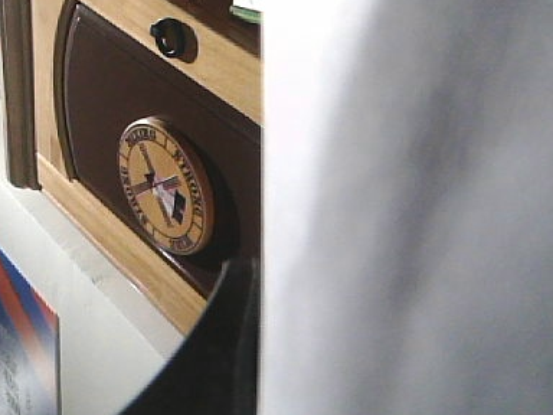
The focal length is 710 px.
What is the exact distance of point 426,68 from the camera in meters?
0.06

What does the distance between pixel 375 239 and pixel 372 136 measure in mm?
10

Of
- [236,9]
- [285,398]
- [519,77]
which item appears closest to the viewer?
[519,77]

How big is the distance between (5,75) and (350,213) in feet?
3.04

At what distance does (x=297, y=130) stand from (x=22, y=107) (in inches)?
35.98

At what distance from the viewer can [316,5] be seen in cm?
6.7

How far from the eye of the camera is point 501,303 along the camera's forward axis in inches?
2.70

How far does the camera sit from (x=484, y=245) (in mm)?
66

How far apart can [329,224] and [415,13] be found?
0.02 metres

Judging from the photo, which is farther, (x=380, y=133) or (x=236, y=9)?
(x=236, y=9)

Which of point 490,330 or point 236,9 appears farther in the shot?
point 236,9

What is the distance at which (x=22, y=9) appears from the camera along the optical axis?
2.792 feet

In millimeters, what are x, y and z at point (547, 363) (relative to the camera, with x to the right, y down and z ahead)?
(26, 15, 72)

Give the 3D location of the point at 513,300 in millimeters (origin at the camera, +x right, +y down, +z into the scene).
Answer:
(22, 8, 68)

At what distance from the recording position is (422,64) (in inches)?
2.43

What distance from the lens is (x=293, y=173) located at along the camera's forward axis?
0.08 metres

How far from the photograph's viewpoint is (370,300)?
2.91 inches

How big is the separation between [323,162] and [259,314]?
3.3cm

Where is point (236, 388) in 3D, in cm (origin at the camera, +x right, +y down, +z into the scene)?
(-0.4, 2.0, 8.4)

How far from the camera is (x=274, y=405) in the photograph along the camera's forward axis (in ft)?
0.29

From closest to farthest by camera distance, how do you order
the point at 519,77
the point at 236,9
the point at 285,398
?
the point at 519,77 → the point at 285,398 → the point at 236,9
